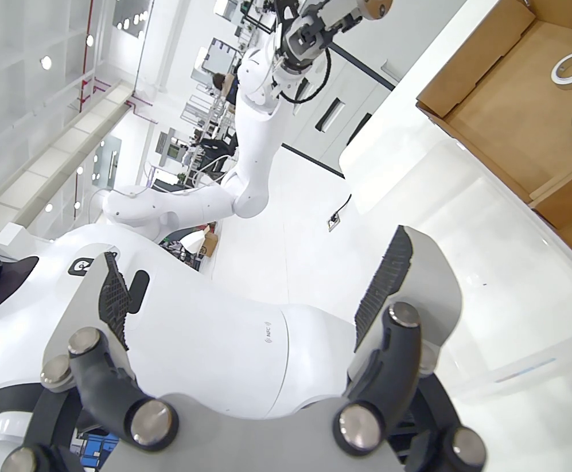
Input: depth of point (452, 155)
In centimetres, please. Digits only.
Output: 50.0
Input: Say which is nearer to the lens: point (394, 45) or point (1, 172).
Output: point (394, 45)
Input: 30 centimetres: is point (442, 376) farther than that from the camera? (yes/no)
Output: Yes
